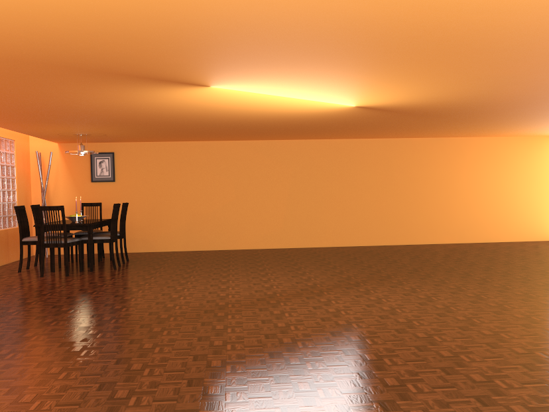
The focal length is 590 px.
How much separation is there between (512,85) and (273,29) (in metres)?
2.59

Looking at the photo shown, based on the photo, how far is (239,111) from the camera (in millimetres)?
5859

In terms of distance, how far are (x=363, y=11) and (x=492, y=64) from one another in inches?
62.8

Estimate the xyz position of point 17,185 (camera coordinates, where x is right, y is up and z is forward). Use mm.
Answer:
(-3693, 295, 8467)

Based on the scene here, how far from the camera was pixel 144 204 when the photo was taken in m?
9.16

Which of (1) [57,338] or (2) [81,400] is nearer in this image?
(2) [81,400]

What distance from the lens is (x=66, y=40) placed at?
305 centimetres

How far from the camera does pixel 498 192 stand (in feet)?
31.4

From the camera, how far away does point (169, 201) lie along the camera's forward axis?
30.2 ft

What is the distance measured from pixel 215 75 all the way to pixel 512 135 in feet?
21.9

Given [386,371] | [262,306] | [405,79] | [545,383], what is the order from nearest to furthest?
[545,383]
[386,371]
[405,79]
[262,306]

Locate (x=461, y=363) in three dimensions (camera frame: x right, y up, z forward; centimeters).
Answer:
(97, -82, 303)

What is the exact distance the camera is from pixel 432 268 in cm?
665

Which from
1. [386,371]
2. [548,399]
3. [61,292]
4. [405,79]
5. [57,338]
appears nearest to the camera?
[548,399]

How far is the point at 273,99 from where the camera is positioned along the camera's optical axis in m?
5.18

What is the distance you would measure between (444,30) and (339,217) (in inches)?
254

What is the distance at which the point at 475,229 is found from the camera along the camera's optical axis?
376 inches

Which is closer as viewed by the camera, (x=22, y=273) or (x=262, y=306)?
(x=262, y=306)

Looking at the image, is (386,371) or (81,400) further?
(386,371)

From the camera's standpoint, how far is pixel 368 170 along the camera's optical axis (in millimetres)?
9403

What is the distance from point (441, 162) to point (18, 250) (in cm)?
659

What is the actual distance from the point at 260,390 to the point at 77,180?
23.5ft

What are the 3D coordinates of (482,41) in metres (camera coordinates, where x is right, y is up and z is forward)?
(1.15, 0.91, 3.25)
